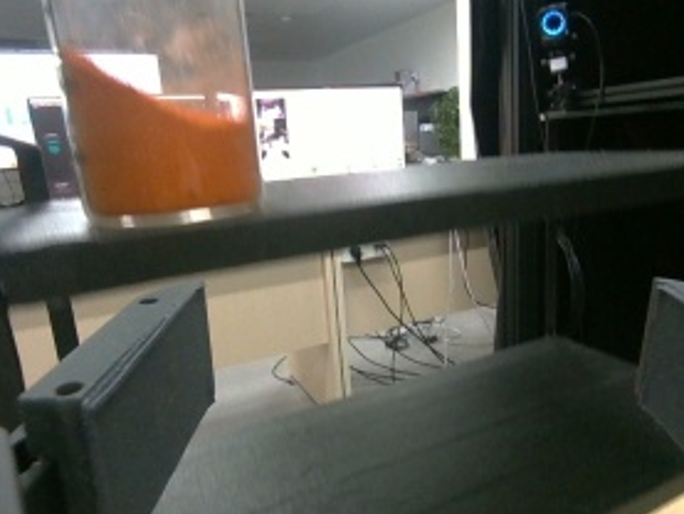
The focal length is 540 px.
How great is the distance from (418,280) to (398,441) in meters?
1.471

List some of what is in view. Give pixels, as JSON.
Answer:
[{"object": "jar", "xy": [154, 107]}]

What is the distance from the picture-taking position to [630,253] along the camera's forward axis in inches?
46.51

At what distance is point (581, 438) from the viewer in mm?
286

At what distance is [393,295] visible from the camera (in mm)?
1740

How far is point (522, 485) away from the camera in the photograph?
0.253 metres

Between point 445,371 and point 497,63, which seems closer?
point 445,371

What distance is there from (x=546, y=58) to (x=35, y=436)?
136.5cm

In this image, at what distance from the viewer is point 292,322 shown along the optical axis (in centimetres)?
157.7

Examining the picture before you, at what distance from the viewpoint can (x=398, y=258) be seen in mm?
1715

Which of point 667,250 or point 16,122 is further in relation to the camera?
point 16,122

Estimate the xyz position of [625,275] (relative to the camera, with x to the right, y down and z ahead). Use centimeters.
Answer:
(66.0, 4.3, 119.7)

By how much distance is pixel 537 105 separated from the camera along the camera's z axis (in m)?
1.267

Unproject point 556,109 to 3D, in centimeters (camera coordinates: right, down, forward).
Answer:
(50.9, -34.7, 123.9)

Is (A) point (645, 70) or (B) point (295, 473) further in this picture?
(A) point (645, 70)

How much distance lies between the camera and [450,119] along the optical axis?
3595 millimetres

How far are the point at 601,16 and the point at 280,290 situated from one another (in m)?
1.056

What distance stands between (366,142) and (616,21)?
1.064 metres
